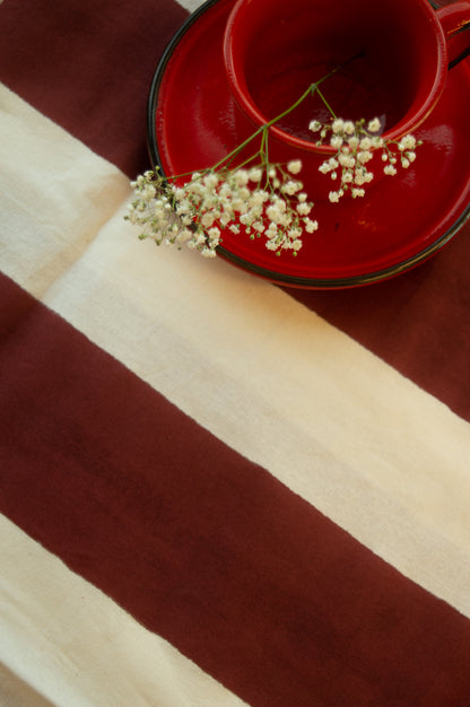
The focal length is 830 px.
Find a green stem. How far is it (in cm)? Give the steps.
Location: (285, 114)
Edges: (211, 169), (363, 52)
Size in pixels = √((363 - 211)² + (169 - 52)²) = 192 px
Actual size ≈ 7.2 cm
Depth = focal length · actual size / size in pixels = 830 · 7.2 / 192 = 31.1 cm
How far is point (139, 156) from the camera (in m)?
0.394
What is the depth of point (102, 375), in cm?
38.6
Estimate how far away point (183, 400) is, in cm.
38.6
